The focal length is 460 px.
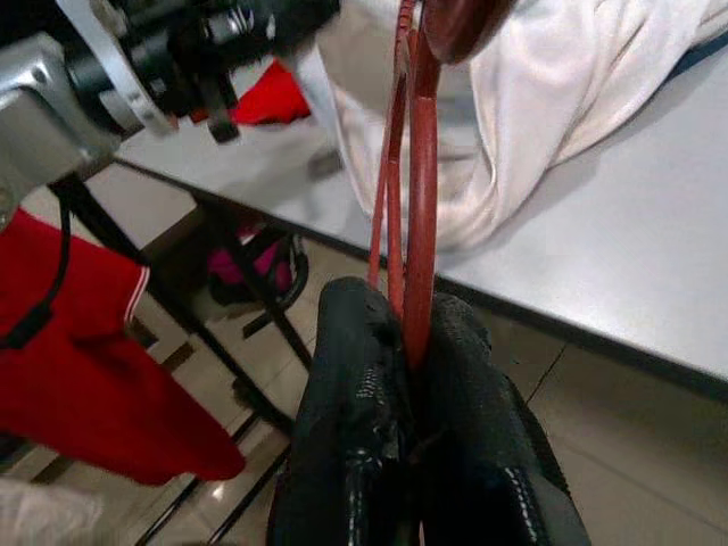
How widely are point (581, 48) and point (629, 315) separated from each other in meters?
0.163

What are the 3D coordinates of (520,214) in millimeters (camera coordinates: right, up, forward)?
(87, 30, 263)

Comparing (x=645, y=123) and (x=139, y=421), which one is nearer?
(x=645, y=123)

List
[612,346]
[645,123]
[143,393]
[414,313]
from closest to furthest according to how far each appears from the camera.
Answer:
[414,313] → [612,346] → [645,123] → [143,393]

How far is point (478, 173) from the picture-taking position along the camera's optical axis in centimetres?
27.1

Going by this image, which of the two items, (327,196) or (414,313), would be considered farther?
(327,196)

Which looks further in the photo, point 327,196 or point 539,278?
point 327,196

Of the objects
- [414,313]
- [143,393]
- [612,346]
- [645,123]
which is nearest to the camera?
[414,313]

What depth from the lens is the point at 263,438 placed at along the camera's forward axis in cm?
100.7

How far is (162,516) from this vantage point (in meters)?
0.943

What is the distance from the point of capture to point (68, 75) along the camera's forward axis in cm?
22.1

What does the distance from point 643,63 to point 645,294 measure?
16.1 cm

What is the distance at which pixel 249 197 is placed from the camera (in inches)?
15.41

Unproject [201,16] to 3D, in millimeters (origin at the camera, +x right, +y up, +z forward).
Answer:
(-81, 123, 223)

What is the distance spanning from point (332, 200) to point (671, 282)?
219mm

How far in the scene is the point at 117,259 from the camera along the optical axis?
1.835 feet

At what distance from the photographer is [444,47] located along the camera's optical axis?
64 mm

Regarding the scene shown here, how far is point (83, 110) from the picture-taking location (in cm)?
22.9

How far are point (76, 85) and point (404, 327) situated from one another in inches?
9.11

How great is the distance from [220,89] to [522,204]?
7.07 inches

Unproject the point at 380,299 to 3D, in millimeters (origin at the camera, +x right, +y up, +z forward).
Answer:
(2, -6, 80)

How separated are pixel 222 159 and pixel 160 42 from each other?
25.1cm

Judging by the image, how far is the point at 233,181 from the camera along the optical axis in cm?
42.1
